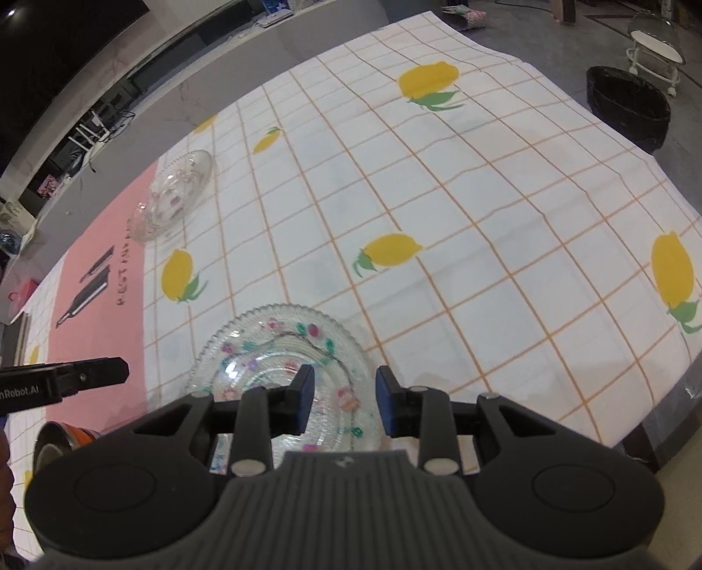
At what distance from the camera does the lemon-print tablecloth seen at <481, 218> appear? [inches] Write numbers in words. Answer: nine inches
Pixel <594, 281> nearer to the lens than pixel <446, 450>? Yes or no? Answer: no
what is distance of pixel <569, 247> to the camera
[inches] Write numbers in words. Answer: eight inches
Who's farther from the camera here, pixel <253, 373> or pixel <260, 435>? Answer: pixel <253, 373>
